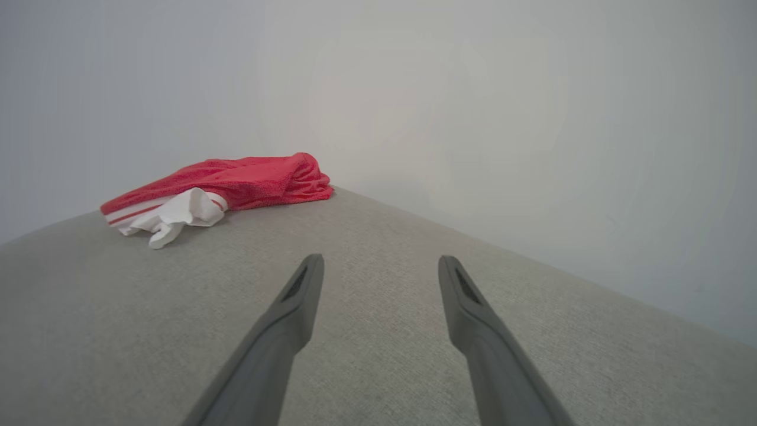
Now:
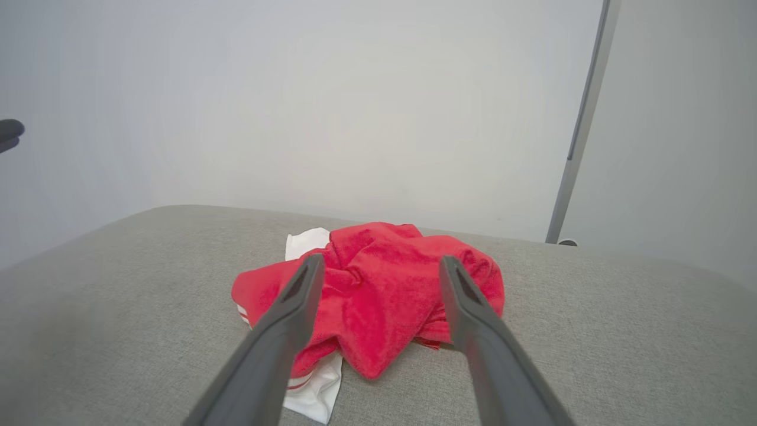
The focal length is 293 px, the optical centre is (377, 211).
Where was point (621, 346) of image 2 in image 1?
out of view
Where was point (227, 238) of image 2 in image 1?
[324, 231]
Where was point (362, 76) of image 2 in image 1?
[541, 48]
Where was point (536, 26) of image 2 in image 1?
out of view
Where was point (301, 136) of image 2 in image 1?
[433, 120]
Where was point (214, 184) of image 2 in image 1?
[327, 156]
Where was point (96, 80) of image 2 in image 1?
[243, 32]
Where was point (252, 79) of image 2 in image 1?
[392, 43]
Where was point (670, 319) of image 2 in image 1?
out of view
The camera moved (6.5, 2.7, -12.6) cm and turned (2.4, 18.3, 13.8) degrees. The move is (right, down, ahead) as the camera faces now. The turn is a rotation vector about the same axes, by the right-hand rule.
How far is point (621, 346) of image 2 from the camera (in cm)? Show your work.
In image 1: out of view, so can't triangulate
Depth: about 25.3 cm
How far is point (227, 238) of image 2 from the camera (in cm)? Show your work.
In image 1: (324, 231)
Lens distortion: small
Without the rotation = (324, 231) rotated by (-2.4, -18.3, -13.8) degrees = (227, 272)
Shift in y = 272 - 238 = 34 px
Pixels from centre = 272 - 211 = 61 px
Depth = (focal length * move down - pixels from centre * move ahead) / shift = (293 * 2.7 - 61 * (-12.6)) / 34 = (791.1 - (-768.6)) / 34 = 1559.7 / 34 = 45.9 cm
